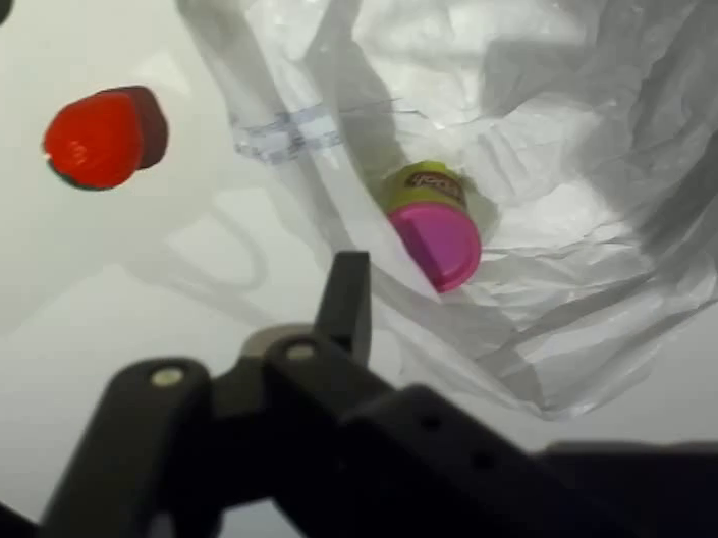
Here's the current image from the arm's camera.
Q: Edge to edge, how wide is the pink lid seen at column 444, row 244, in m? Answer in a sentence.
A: The real width of the pink lid seen at column 444, row 244 is roughly 0.032 metres.
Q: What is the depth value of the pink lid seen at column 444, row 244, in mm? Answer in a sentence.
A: The range from the camera to the pink lid seen at column 444, row 244 is 345 millimetres.
